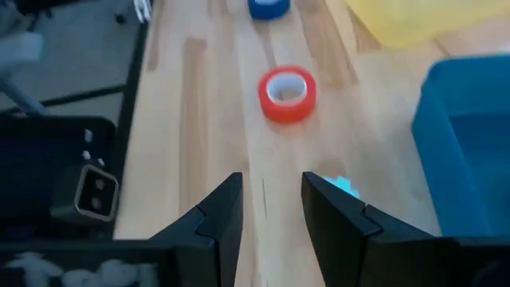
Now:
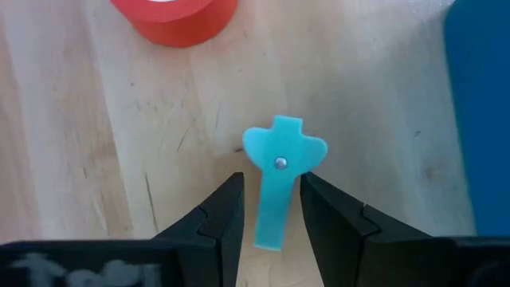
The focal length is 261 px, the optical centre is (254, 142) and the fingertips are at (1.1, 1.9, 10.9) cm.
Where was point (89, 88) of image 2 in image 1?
[240, 139]
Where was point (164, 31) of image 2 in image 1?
[277, 115]
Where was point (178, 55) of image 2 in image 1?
[284, 128]
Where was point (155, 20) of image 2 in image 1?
[273, 109]
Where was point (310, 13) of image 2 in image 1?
[348, 114]
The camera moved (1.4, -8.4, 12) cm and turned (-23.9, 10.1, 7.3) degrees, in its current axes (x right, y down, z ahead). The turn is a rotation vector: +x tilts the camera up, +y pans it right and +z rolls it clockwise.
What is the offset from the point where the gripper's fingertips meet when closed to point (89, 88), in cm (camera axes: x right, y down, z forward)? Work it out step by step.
Match in image 1: (240, 139)
Lens distortion: small
Without the rotation = (240, 139) rotated by (23.9, -10.1, -7.3) degrees = (181, 26)
Parallax in x = 181 − 89 = 92 px
Pixels from centre = 181 − 254 = -73 px
Depth = (focal length × move right − pixels from centre × move ahead) / parallax = (261 × 1.4 − (-73) × 12) / 92 = (365.4 − (-876)) / 92 = 1241.4 / 92 = 13.5 cm
Right of the camera = (x − centre x) × depth / focal length = (89 − 254) × 13.5 / 261 = -8.5 cm
Down from the camera = (y − centre y) × depth / focal length = (88 − 142) × 13.5 / 261 = -2.8 cm
Offset = (right, down, depth) − fingertips = (-8.5, -2.8, 13.5) − (1.1, 1.9, 10.9) = (-9.6, -4.7, 2.6) cm
Between the fingers? no
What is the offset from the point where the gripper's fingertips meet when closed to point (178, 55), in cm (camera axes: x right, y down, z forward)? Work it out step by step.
Match in image 1: (284, 128)
Lens distortion: small
Without the rotation = (284, 128) rotated by (23.9, -10.1, -7.3) degrees = (228, 8)
Parallax in x = 228 − 178 = 50 px
Pixels from centre = 228 − 254 = -26 px
Depth = (focal length × move right − pixels from centre × move ahead) / parallax = (261 × 1.4 − (-26) × 12) / 50 = (365.4 − (-312)) / 50 = 677.4 / 50 = 13.5 cm
Right of the camera = (x − centre x) × depth / focal length = (178 − 254) × 13.5 / 261 = -3.9 cm
Down from the camera = (y − centre y) × depth / focal length = (55 − 142) × 13.5 / 261 = -4.5 cm
Offset = (right, down, depth) − fingertips = (-3.9, -4.5, 13.5) − (1.1, 1.9, 10.9) = (-5.0, -6.4, 2.6) cm
Between the fingers? no
